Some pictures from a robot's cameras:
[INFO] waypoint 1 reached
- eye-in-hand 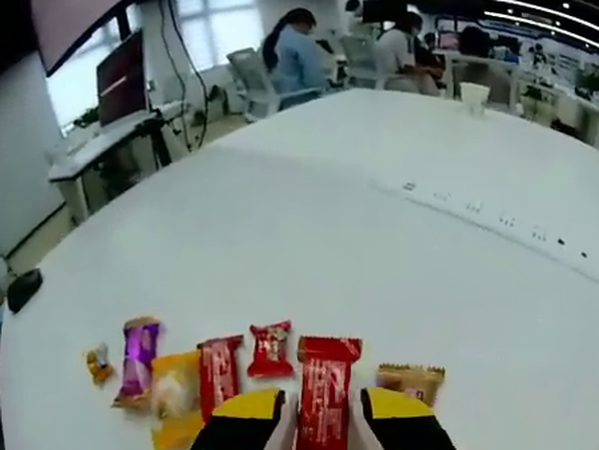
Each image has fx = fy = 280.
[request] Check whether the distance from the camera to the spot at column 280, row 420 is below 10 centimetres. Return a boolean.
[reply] true
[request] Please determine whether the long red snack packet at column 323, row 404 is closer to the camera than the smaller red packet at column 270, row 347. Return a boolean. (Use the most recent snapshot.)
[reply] true
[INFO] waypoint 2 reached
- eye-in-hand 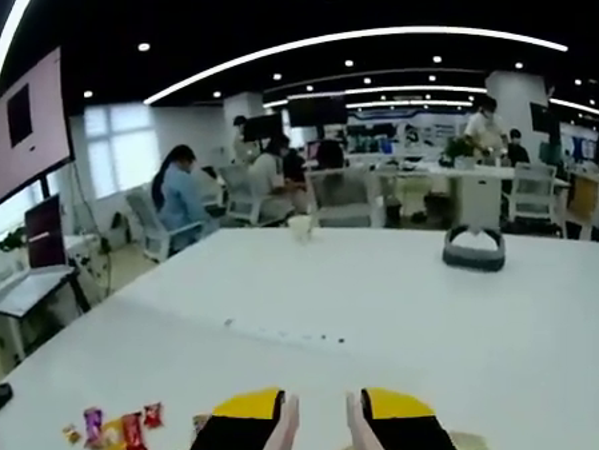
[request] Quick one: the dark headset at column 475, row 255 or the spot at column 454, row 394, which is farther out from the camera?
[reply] dark headset at column 475, row 255
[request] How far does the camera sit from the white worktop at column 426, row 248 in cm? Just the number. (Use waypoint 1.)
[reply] 24.0
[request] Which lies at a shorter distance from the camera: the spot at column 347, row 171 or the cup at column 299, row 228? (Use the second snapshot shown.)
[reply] cup at column 299, row 228
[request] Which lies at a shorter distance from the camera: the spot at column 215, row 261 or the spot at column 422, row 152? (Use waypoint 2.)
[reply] spot at column 215, row 261
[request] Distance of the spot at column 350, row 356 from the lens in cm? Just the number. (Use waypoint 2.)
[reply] 39.7
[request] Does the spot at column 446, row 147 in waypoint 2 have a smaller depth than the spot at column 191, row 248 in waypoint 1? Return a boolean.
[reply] false
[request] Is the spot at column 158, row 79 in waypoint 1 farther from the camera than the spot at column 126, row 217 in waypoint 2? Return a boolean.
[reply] false
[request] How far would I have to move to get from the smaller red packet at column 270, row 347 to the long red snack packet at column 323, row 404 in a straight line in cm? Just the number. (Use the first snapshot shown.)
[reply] 7.6
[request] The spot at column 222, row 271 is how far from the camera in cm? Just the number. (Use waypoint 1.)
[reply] 26.3
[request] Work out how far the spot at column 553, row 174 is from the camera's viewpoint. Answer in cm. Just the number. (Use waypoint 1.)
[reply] 32.2
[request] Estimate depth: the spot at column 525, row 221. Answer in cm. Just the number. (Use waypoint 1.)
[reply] 24.6
